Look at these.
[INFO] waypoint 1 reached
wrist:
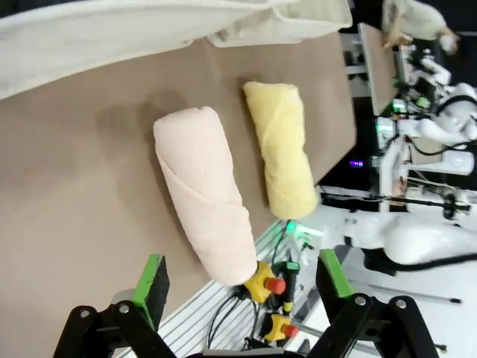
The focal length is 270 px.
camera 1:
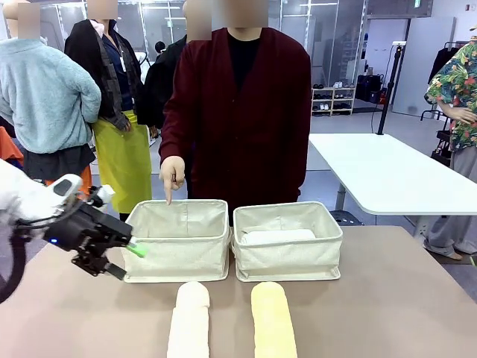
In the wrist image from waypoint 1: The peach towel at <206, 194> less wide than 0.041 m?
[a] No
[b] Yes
a
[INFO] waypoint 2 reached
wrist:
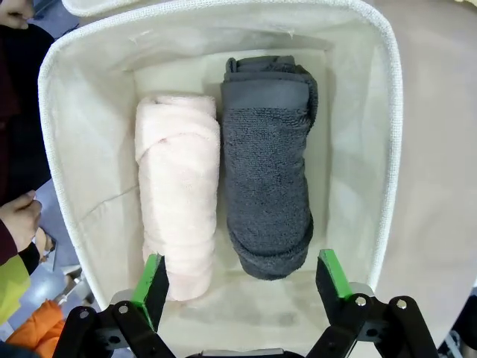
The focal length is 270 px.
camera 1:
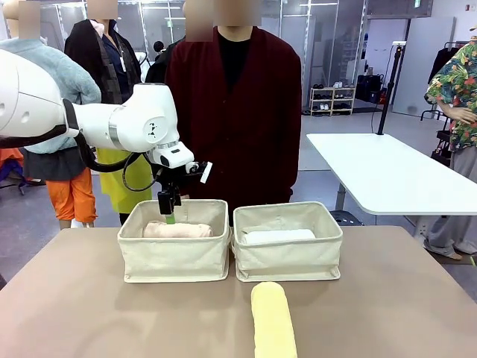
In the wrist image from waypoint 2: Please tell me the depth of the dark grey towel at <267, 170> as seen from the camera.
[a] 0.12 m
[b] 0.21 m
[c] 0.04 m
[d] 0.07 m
b
